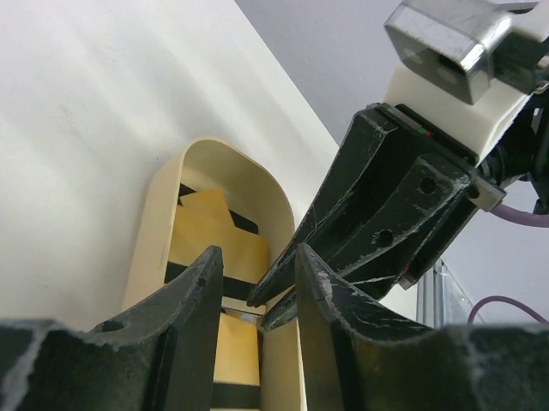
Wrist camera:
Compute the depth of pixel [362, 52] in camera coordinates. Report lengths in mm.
530 mm
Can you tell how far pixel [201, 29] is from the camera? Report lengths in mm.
376 mm
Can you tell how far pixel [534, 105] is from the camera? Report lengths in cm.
21.7 cm
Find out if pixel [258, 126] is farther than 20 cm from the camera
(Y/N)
Y
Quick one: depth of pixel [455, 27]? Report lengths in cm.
13.4 cm
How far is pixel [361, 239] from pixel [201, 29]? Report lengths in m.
0.302 m
